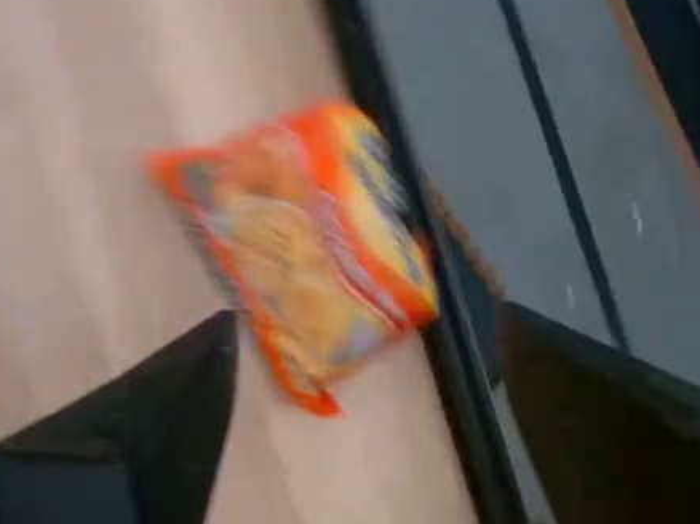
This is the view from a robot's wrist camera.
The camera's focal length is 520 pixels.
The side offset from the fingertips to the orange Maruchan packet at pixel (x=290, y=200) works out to 2.1 cm left.
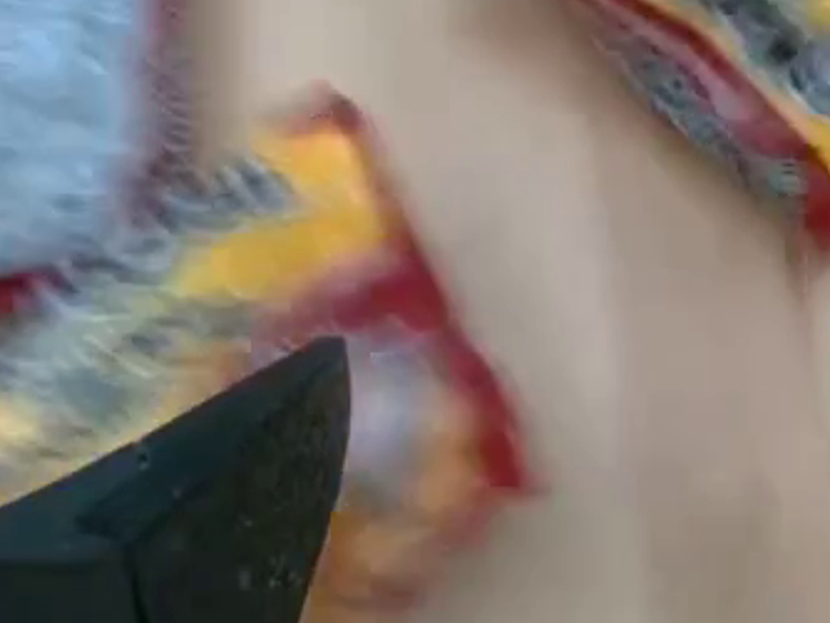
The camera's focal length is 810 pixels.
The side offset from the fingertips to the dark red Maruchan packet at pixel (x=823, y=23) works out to 5.6 cm right.
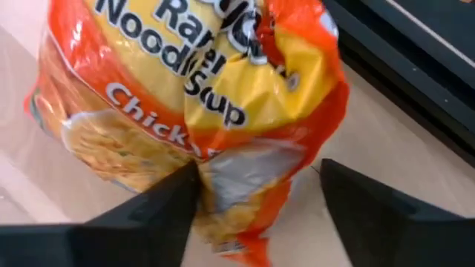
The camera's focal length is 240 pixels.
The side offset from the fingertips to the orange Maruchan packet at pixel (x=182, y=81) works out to 2.7 cm left.
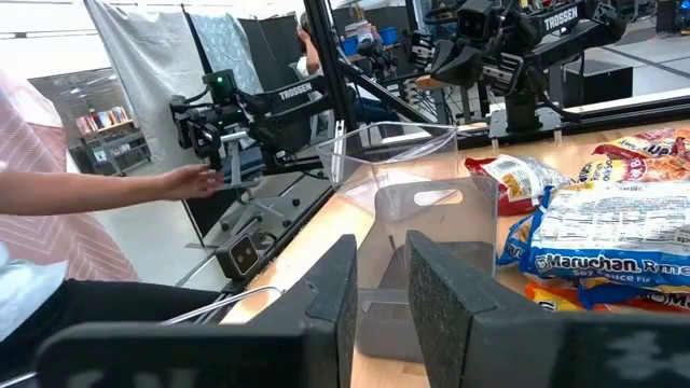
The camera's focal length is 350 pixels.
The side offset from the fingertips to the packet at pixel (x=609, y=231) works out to 18.9 cm right.
